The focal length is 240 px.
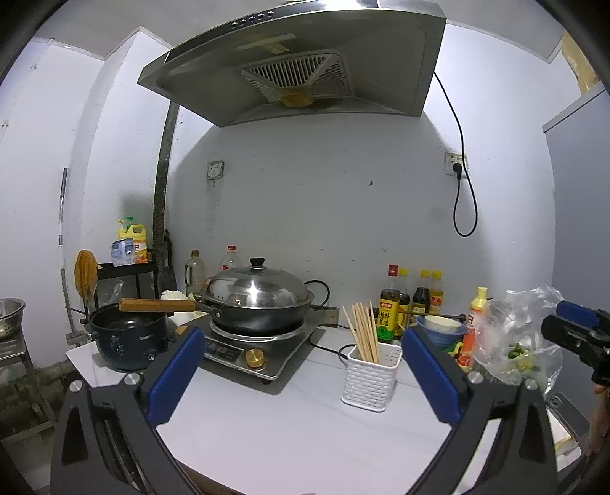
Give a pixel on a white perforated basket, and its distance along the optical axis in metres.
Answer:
(372, 381), 0.388 metres

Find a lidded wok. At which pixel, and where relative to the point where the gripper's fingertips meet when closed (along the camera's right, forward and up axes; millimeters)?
(256, 301), offset (-110, 418, -65)

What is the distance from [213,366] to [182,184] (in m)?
0.935

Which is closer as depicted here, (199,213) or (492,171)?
(492,171)

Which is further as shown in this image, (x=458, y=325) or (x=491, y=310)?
(x=458, y=325)

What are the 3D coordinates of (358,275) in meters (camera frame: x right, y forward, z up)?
(0.207, 0.839, -0.057)

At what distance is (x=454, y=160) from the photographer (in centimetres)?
67.7

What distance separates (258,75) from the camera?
0.608m

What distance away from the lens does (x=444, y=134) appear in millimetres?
681

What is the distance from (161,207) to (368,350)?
111.0 centimetres

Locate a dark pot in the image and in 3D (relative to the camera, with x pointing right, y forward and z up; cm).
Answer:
[126, 339], at (-40.7, 40.7, -18.5)

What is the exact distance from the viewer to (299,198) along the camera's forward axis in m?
0.883

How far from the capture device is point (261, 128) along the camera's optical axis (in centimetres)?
90.6

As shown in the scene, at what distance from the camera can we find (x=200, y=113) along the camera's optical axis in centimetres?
78.8

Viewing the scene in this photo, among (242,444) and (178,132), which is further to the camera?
(178,132)

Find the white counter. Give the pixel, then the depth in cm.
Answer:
(305,438), 32.4 cm

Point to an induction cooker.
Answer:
[259,350]

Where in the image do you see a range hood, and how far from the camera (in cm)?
(297, 64), 54.7 cm

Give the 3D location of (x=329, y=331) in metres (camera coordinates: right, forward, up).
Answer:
(0.102, 0.821, -0.263)

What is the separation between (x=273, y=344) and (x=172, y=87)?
899mm

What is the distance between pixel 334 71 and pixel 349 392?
89.9 centimetres

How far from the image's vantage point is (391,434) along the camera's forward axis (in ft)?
1.047

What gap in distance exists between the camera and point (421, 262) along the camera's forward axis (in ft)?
2.499
